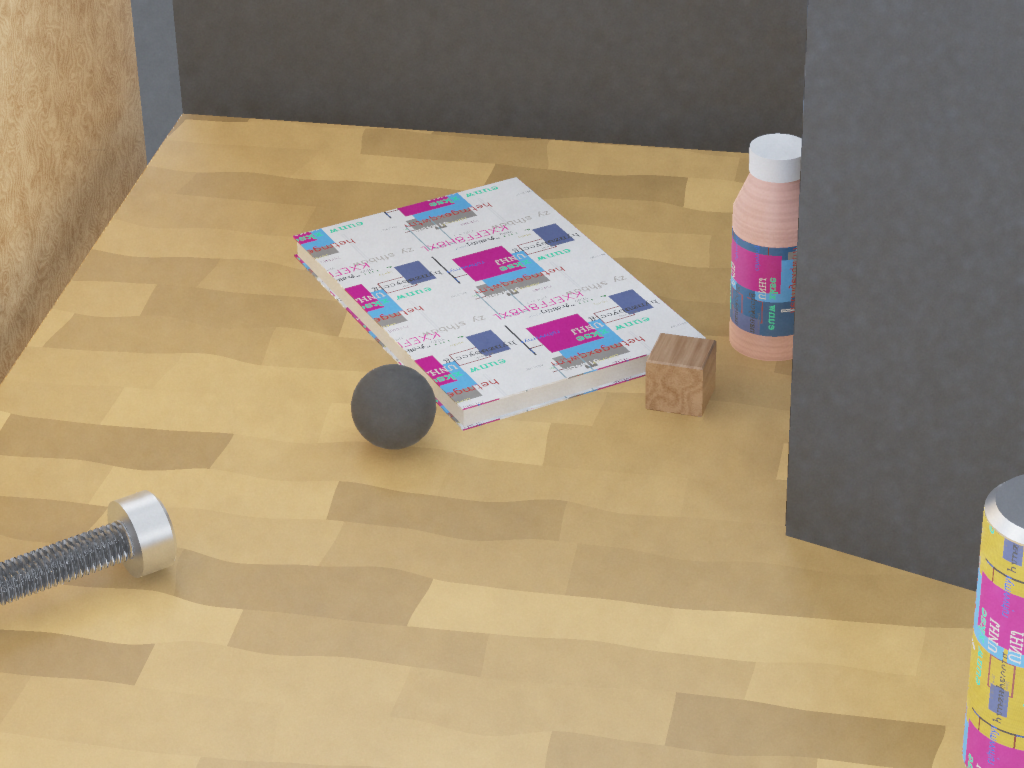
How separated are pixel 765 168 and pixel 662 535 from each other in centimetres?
20.9

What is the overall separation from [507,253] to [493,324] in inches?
3.07

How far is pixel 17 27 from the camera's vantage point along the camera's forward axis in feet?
4.836

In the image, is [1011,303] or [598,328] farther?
[598,328]

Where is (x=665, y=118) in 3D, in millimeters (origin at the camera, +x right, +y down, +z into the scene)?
(95, -164, 1655)

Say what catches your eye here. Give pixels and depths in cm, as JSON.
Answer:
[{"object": "bolt", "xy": [117, 542], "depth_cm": 124.2}, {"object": "block", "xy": [680, 374], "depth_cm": 135.7}]

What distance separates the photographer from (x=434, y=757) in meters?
1.143

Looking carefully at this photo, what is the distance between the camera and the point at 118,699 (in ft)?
3.875

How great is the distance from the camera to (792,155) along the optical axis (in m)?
1.364

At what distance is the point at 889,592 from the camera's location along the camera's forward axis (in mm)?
1238

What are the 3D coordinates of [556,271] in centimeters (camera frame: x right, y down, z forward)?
(2.4, -6.2, 147.3)

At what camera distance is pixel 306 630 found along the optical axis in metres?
1.221

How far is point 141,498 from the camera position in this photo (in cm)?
124.7

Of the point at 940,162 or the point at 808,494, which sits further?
the point at 808,494

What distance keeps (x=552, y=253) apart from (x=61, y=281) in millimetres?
301

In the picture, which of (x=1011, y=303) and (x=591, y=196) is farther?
(x=591, y=196)

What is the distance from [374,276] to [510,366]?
0.123 m

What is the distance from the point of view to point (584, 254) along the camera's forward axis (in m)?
1.489
